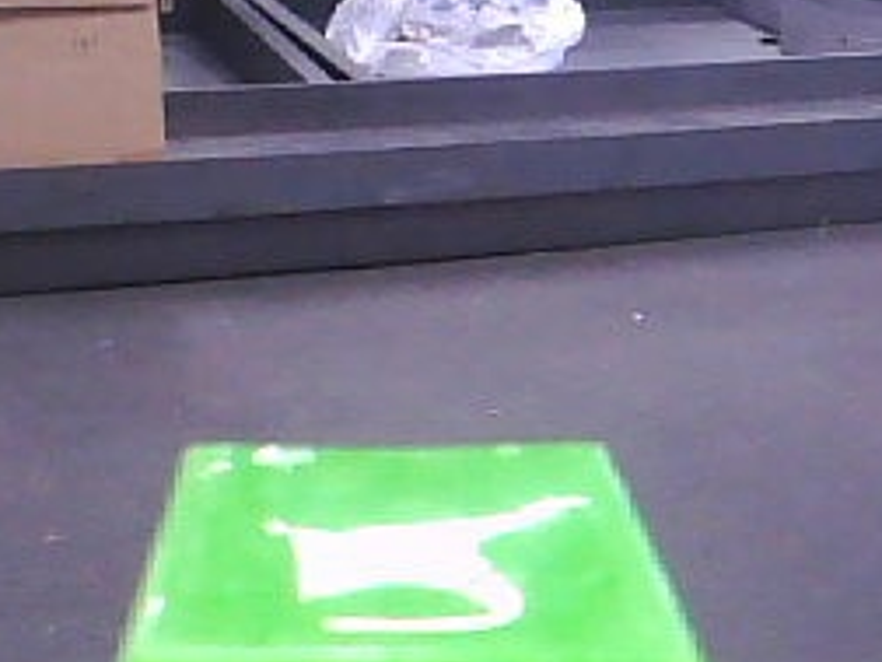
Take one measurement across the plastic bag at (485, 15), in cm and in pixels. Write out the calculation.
Actual span ≈ 25.6 cm
Endpoints: (334, 15), (582, 15)
Span in pixels = 582 - 334 = 248 px
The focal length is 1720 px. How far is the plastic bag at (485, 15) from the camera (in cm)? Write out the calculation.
Depth = focal length * actual span / span in pixels = 1720 * 25.6 / 248 = 177.5 cm
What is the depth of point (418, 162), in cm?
101.6
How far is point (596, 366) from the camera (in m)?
0.932
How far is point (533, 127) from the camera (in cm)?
126.2
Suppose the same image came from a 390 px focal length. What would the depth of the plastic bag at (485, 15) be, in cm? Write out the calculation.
Depth = focal length * actual span / span in pixels = 390 * 25.6 / 248 = 40.3 cm
